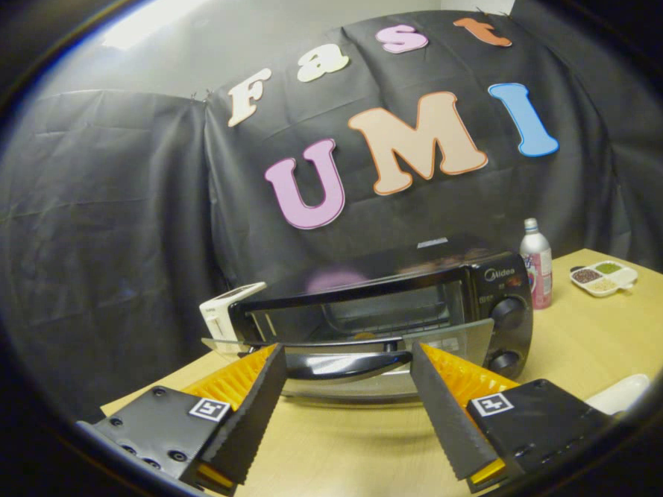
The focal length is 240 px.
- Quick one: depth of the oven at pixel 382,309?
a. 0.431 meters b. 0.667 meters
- a
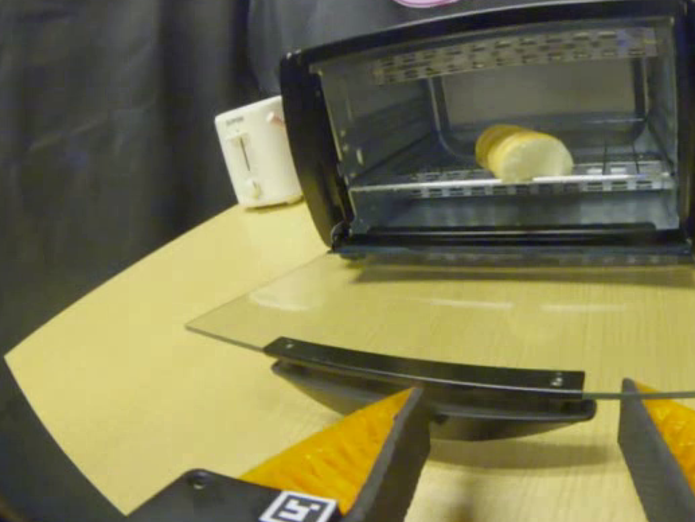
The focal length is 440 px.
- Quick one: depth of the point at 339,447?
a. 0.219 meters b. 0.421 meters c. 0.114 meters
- c
